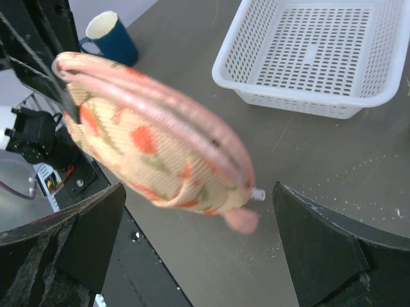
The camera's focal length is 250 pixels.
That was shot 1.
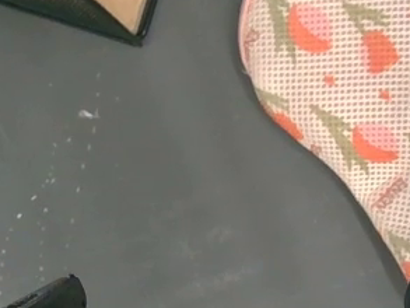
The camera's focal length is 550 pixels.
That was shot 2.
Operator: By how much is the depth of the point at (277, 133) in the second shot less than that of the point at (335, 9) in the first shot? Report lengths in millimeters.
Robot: 167
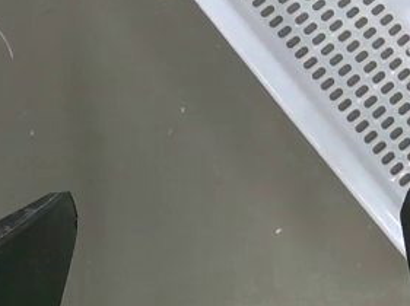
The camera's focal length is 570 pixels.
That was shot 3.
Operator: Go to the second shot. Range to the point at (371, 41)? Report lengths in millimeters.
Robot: 292
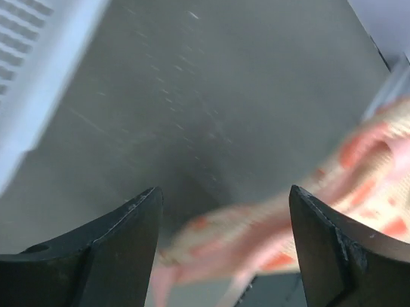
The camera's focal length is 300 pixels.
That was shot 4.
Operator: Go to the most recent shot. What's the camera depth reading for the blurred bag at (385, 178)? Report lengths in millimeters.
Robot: 148
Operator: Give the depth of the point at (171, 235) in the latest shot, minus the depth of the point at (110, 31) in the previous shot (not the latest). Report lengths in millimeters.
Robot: -59
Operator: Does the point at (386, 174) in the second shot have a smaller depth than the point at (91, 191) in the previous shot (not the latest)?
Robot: yes
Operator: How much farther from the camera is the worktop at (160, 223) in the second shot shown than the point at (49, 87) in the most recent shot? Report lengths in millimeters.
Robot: 146
